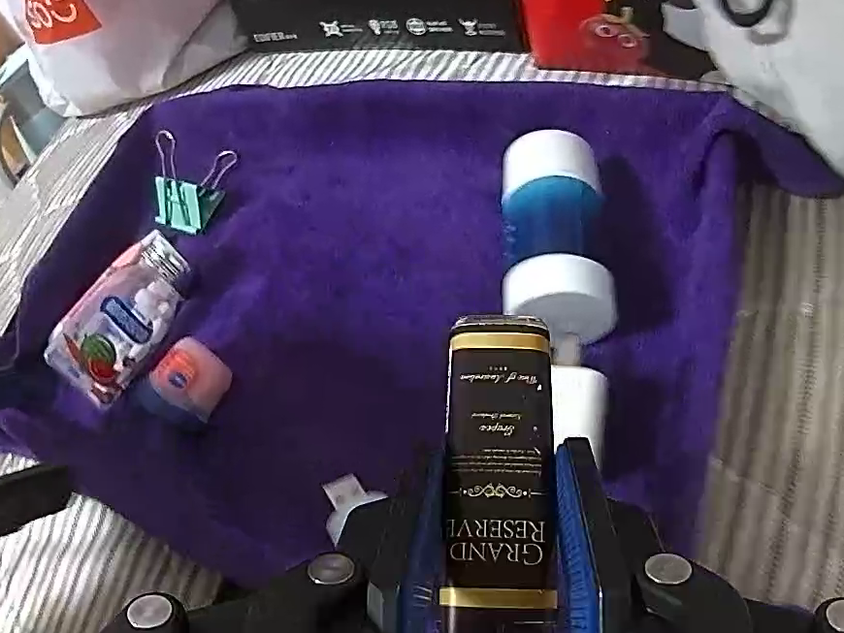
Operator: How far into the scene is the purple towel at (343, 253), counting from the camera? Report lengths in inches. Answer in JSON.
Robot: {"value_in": 9.9}
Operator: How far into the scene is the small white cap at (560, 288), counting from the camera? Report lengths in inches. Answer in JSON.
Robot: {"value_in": 7.1}
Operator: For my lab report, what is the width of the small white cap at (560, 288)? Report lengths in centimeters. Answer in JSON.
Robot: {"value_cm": 3.5}
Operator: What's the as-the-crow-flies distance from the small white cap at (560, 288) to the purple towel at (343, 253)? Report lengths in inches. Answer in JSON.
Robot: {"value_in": 4.5}
